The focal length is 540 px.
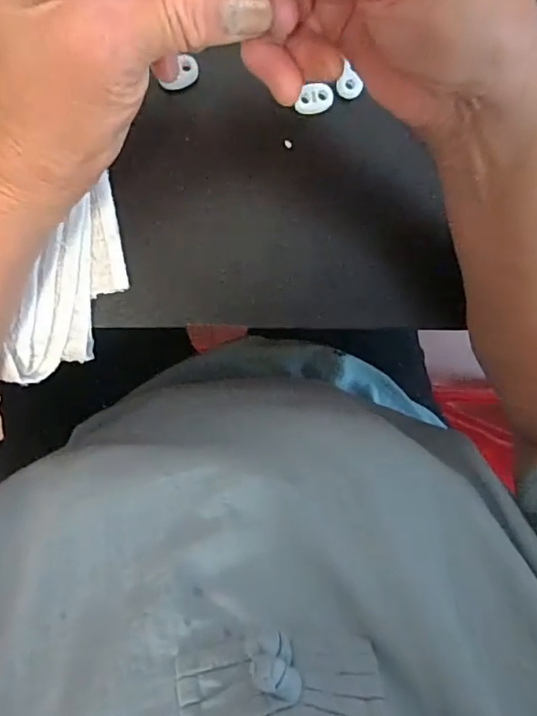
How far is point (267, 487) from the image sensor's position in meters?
0.266

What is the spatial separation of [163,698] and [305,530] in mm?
87

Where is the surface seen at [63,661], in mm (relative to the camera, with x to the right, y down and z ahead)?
(-78, 116, 205)

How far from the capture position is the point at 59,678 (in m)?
0.199

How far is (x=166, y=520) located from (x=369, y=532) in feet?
0.312

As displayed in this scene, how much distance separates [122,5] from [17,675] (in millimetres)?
239

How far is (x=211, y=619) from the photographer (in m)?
0.215

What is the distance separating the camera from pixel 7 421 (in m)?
0.513

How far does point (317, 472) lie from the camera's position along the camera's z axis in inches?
10.64

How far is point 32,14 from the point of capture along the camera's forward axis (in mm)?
162

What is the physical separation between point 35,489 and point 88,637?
0.102 meters

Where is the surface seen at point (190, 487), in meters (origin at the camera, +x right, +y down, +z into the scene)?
(-0.039, 0.065, 0.271)

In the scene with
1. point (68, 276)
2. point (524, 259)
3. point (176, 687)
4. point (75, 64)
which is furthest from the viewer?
point (68, 276)

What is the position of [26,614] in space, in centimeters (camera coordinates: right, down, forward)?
(-10.1, 10.7, 22.4)

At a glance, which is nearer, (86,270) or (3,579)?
(3,579)

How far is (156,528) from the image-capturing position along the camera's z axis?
25.4 cm

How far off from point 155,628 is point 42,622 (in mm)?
50

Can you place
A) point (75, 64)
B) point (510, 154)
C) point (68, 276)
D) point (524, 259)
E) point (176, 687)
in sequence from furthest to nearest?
point (68, 276), point (524, 259), point (510, 154), point (176, 687), point (75, 64)

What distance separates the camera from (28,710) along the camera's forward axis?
192 mm

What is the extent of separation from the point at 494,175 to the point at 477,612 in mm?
177

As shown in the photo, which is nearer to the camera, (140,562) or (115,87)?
(115,87)

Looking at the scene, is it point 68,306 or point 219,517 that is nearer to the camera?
point 219,517

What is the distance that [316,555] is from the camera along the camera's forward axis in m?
0.233
